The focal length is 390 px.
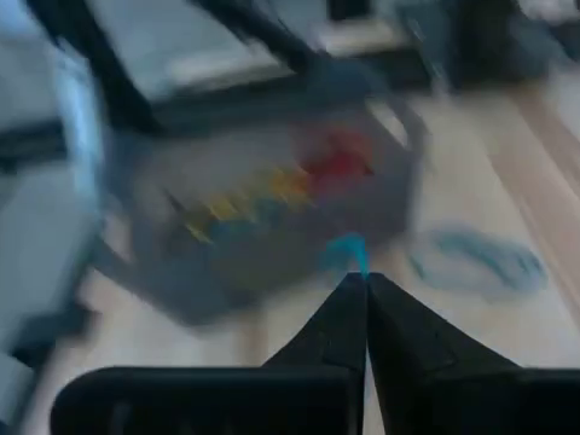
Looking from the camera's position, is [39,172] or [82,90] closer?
[82,90]

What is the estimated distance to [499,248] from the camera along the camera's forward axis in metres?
0.25

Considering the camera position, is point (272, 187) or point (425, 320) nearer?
point (425, 320)

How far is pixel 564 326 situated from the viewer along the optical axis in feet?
0.67

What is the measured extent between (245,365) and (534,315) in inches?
6.73

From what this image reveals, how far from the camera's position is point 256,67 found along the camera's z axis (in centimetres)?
47.7

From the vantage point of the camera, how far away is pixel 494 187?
0.921ft

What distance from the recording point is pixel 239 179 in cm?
35.3

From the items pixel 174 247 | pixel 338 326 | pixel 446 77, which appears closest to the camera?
pixel 338 326

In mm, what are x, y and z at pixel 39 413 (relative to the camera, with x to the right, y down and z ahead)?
(-151, 119, 250)

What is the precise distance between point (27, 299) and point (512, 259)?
1.160 ft

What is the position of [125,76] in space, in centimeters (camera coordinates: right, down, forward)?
(-15.3, -13.1, 38.1)

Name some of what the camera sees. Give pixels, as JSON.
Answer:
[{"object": "dark grey tray", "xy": [266, 207]}]

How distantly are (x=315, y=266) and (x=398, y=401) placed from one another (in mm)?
183

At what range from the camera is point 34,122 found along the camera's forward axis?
48.7 centimetres

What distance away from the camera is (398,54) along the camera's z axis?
1.360ft

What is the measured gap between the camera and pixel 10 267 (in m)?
0.35

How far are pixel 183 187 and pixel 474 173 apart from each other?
248 mm
